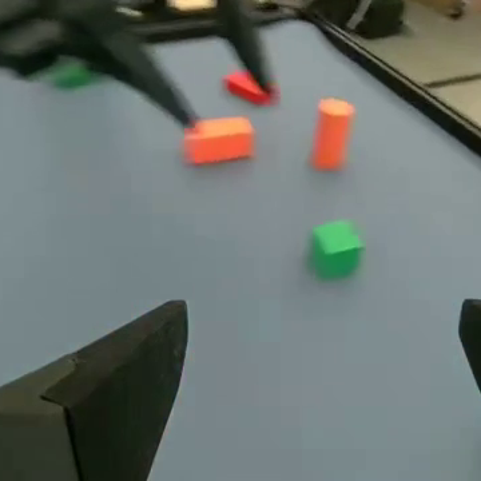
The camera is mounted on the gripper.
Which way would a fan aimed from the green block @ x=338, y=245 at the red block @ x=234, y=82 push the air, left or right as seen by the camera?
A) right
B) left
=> B
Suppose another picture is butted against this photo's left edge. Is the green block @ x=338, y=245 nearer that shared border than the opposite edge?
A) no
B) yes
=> A
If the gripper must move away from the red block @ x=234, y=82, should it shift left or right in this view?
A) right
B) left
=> A
